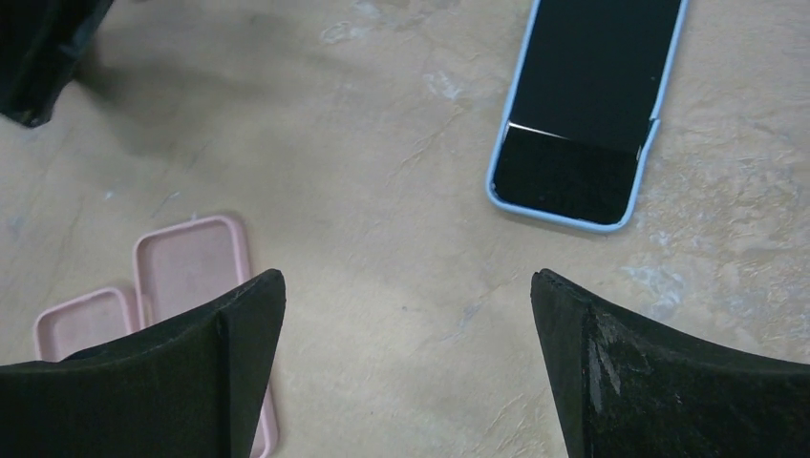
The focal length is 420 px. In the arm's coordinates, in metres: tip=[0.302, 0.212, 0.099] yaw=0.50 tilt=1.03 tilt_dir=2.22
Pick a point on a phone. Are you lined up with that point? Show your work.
Phone: at (581, 123)
Spot straight below the gripper: (445, 279)
Offset right in the image ≈ 0.073 m
Offset up in the image ≈ 0.080 m
Image right, in the arm's axes = (cos(yaw), sin(yaw)) = (cos(0.50), sin(0.50)) = (0.878, 0.479)
Image up, in the arm's axes = (-sin(yaw), cos(yaw)) = (-0.479, 0.878)
Move = offset right * image right + offset up * image up = 0.073 * (0.878, 0.479) + 0.080 * (-0.479, 0.878) = (0.026, 0.105) m
New position = tip + move = (0.302, 0.212) + (0.026, 0.105) = (0.328, 0.317) m
Distance to move = sqrt(0.026^2 + 0.105^2) = 0.108 m
Lined up (within 0.02 m)? 0.108 >= 0.02, so no
